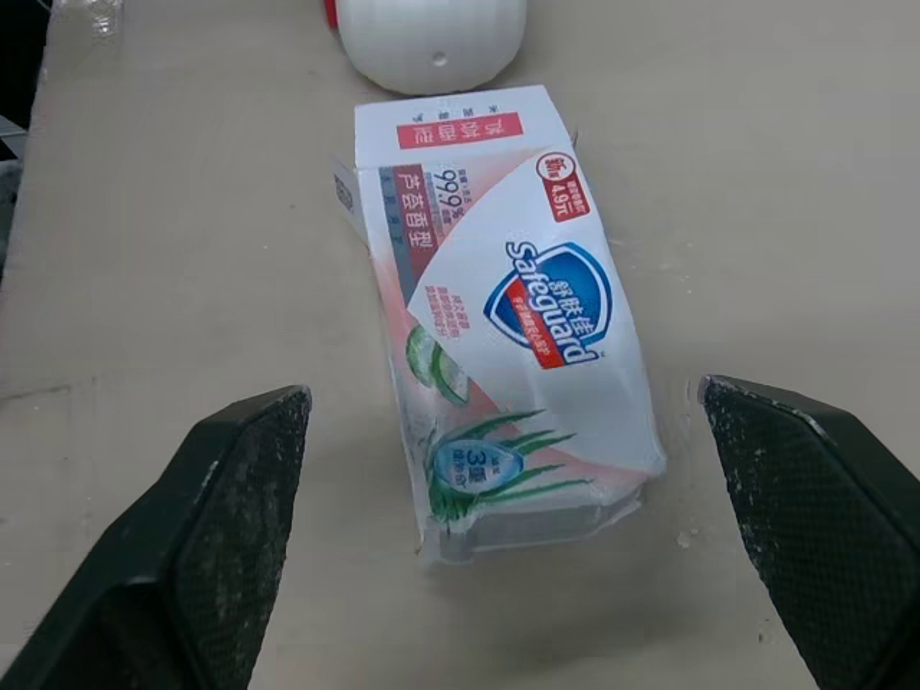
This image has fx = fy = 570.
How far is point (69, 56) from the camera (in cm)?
21.6
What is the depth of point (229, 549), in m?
0.067
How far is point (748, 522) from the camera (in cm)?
8.7
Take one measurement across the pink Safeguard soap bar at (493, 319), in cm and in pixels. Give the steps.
Real size ≈ 5.5 cm
Endpoints: (389, 337), (624, 297)
Apparent size = √((624 − 389)² + (337 − 297)²) = 238 px
